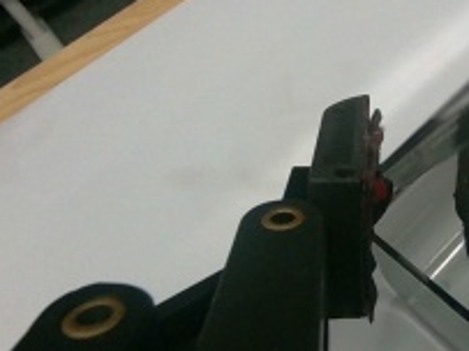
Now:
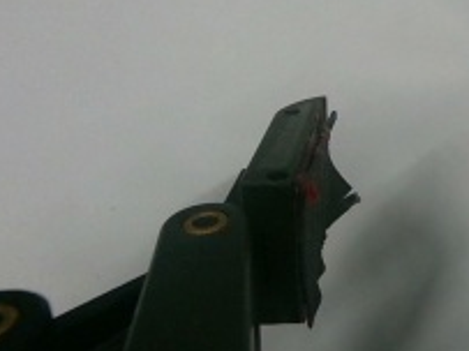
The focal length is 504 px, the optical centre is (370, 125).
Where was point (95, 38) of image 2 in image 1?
out of view
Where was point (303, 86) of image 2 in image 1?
out of view
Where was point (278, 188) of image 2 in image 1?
on the gripper
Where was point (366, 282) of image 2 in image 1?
out of view
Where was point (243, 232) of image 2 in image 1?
on the gripper
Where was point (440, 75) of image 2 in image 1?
out of view
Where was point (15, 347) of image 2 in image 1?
on the gripper
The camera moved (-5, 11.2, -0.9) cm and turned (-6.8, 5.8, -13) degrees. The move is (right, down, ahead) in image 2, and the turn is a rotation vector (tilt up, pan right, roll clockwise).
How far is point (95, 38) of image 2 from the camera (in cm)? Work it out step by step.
Match in image 1: out of view, so can't triangulate
Estimated depth ~ 15.6 cm
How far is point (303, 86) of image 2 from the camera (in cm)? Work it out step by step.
Match in image 1: out of view, so can't triangulate
Estimated depth ~ 14.9 cm
